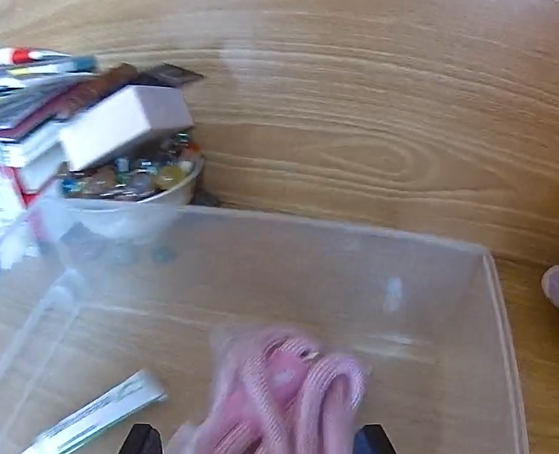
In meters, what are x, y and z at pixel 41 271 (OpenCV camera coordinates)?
(-0.146, 0.021, 0.244)

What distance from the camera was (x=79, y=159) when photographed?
0.951ft

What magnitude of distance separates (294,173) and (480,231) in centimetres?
15.1

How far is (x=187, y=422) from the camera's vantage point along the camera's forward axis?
0.203 metres

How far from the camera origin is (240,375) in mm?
200

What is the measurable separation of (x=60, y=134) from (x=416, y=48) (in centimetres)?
24.9

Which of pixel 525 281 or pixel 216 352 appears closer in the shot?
pixel 216 352

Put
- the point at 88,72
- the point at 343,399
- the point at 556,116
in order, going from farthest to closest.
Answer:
the point at 88,72 → the point at 556,116 → the point at 343,399

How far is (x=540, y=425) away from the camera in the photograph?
0.199 metres

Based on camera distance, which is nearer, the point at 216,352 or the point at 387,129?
the point at 216,352

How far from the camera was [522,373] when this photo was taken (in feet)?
0.757

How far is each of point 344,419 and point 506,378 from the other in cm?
7.7

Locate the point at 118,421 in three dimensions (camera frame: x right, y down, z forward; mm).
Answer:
(-80, 94, 192)

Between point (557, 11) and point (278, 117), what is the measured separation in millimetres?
215

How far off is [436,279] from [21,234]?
230 mm

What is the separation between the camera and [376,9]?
260 millimetres

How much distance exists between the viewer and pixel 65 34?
323 millimetres

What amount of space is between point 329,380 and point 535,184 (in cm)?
21.7

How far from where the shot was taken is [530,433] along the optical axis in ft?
0.641

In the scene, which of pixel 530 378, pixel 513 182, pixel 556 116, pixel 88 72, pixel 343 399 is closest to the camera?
pixel 343 399

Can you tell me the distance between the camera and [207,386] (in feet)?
0.729

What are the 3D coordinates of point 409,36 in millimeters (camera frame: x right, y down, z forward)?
(84, -129, 263)

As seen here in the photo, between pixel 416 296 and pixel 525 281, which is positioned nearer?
pixel 416 296
